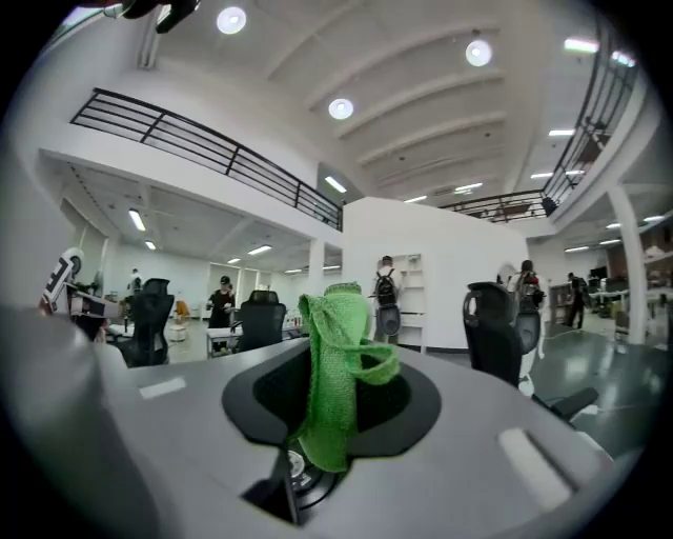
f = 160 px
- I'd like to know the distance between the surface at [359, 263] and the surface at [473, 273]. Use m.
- The distance is about 2.362 m.
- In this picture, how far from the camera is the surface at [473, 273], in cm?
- That's 225.6 cm.
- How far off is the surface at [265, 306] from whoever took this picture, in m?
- 1.671 m.
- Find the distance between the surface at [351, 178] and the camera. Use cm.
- Approximately 524.1 cm.
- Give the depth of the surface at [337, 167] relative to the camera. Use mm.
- The camera is 4636 mm from the surface at [337, 167].
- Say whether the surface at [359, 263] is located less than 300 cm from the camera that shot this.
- No
